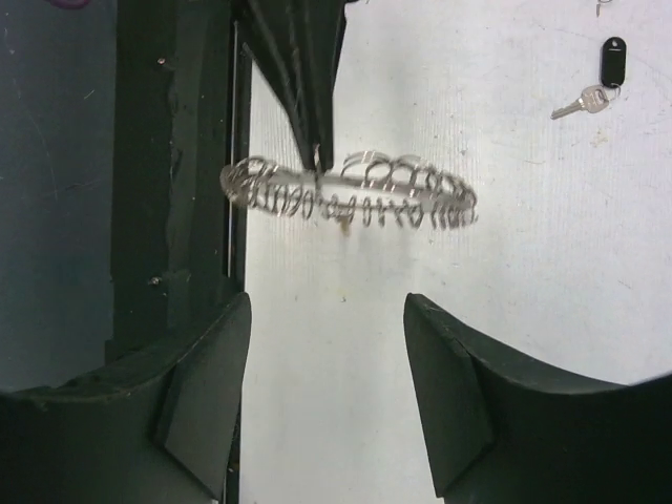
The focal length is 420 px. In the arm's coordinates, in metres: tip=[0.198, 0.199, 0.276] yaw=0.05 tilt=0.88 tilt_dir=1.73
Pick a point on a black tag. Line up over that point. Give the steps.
Black tag: at (611, 62)
Spot straight below the gripper: (365, 269)
Gap right in the picture: about 0.234 m
Gap up in the picture: about 0.200 m
Picture right, in the arm's axes = (cos(yaw), sin(yaw)) = (cos(0.05), sin(0.05)) = (0.999, 0.050)
Picture up, in the arm's axes = (-sin(yaw), cos(yaw)) = (-0.050, 0.999)
Move = gap right * picture right + gap up * picture up = 0.234 * (0.999, 0.050) + 0.200 * (-0.050, 0.999) = (0.224, 0.212) m
Target = tip + move = (0.198, 0.199) + (0.224, 0.212) = (0.422, 0.411) m
Distance to move = sqrt(0.224^2 + 0.212^2) = 0.308 m
Lined up to begin with (within 0.02 m)? 0.308 >= 0.02, so no
